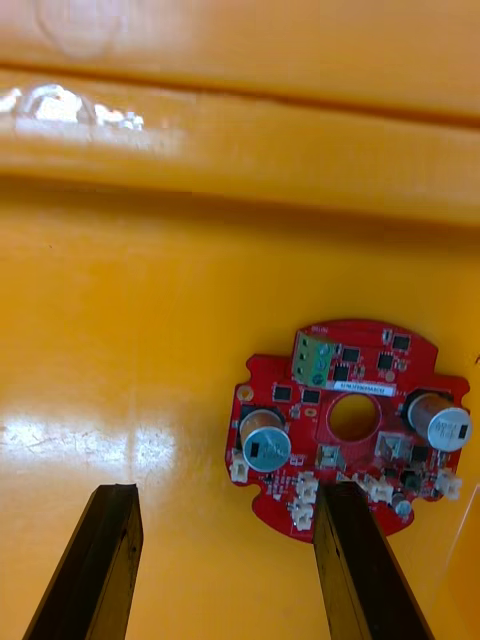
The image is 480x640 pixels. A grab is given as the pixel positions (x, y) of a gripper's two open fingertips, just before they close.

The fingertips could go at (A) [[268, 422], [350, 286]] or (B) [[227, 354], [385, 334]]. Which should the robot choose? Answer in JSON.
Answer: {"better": "B", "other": "blocked"}

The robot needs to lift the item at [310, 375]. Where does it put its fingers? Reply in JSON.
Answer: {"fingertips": [[265, 353], [350, 360]]}

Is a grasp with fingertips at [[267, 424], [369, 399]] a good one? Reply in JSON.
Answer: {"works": false, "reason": "finger_hits_object"}

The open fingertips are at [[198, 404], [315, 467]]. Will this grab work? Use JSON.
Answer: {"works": true}

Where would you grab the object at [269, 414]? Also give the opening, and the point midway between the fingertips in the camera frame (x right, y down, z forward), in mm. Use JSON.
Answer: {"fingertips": [[212, 449], [312, 415]], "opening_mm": 38, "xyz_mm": [11, 44, 141]}

